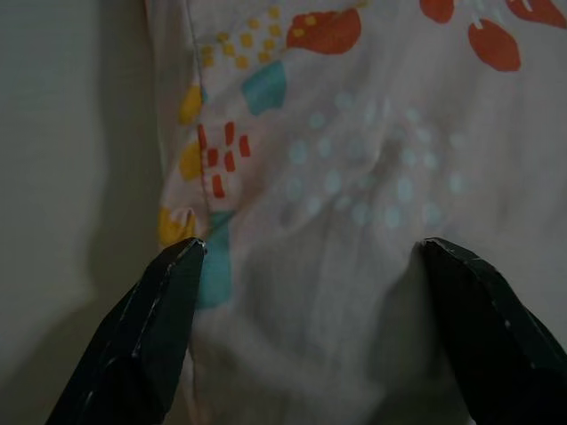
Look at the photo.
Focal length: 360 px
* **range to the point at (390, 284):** 0.098 m.
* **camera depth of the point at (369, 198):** 0.104 m.
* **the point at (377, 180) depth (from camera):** 0.107 m.
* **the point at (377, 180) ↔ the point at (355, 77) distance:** 0.039 m.
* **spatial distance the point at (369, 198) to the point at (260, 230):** 0.033 m.
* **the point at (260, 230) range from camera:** 0.102 m.
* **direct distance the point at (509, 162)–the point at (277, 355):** 0.098 m.
